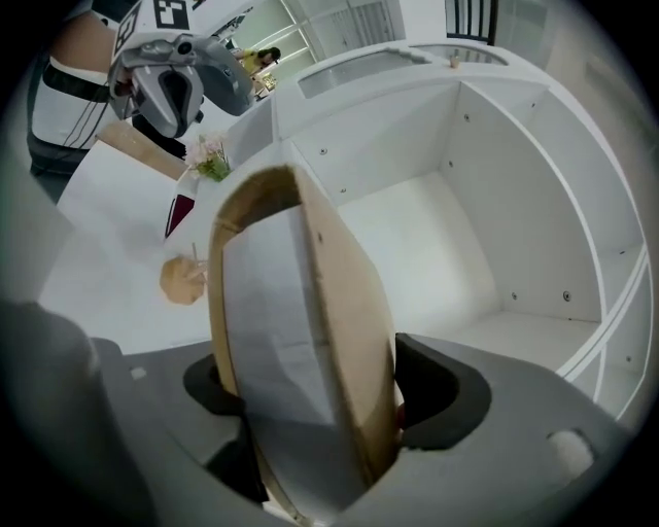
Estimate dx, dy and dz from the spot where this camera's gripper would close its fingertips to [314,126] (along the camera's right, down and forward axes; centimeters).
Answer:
(-1.7, -25.6, 8.4)

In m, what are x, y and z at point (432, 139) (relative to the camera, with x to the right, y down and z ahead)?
(0.205, -0.243, 0.230)

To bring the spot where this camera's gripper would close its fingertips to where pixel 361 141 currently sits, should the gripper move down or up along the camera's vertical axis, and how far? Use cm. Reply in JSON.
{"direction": "up", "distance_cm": 26.2}

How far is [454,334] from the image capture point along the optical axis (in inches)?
9.62

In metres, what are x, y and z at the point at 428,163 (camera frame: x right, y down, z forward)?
(0.231, -0.229, 0.294)

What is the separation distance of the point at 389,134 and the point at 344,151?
0.289 ft

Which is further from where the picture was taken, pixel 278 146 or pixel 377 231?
pixel 377 231

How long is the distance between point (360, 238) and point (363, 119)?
0.793 feet

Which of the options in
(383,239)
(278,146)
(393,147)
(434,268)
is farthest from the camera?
(383,239)

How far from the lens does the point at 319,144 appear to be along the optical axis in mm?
224

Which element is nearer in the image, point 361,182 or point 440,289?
point 440,289

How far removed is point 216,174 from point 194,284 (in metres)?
0.351

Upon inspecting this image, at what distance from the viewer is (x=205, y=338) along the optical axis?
401mm

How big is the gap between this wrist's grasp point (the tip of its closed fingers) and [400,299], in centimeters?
25.5

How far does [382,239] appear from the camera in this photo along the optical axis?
13.63 inches

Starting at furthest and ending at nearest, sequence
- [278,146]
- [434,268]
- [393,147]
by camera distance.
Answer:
[434,268] → [393,147] → [278,146]

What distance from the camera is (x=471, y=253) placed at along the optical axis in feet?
0.877

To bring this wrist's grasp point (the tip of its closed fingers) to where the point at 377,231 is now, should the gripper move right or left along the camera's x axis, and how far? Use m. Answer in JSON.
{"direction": "right", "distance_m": 0.117}

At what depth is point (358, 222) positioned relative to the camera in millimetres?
372

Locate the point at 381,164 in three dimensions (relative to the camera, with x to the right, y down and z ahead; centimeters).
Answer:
(10.7, -20.3, 28.7)

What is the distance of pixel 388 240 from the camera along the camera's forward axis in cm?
34.1

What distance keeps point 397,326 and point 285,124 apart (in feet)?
1.389

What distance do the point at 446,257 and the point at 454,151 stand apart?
0.227 meters

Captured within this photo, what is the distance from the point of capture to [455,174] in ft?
0.862

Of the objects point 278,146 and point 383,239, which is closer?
point 278,146

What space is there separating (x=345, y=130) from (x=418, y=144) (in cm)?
15.9

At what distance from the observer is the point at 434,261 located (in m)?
0.296
